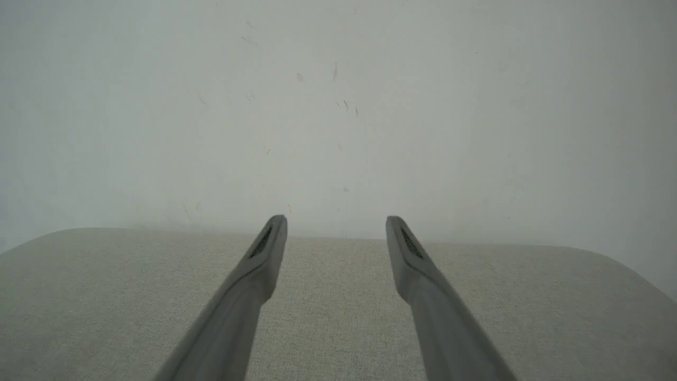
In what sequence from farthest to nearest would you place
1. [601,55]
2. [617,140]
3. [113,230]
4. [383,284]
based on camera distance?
1. [113,230]
2. [617,140]
3. [601,55]
4. [383,284]

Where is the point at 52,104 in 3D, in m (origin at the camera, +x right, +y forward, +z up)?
(-0.655, 0.557, 0.241)

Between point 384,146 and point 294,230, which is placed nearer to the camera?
point 384,146

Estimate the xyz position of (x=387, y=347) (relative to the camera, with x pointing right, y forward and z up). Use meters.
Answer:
(0.046, 0.233, -0.126)

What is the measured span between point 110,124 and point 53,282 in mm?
375

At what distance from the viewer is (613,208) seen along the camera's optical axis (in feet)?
1.46

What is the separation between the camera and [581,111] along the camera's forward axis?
15.40 inches

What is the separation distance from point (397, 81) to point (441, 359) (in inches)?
17.46

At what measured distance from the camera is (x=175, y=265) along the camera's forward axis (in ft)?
1.21

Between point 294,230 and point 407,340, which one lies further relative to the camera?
point 294,230

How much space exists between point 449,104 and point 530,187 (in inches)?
8.40

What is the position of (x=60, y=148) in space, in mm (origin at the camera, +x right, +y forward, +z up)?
(-687, 609, 149)

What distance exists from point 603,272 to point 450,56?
371mm

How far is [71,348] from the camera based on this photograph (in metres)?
0.24

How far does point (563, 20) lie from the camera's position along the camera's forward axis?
347 millimetres

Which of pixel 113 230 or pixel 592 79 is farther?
pixel 113 230

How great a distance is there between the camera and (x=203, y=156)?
0.55 metres

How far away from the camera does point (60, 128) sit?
0.58 m

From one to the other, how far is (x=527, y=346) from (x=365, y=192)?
35.2 centimetres

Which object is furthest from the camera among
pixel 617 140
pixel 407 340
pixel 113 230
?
pixel 113 230

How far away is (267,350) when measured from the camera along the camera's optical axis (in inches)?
9.26

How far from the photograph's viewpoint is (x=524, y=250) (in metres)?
0.38

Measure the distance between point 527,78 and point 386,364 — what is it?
45.0cm
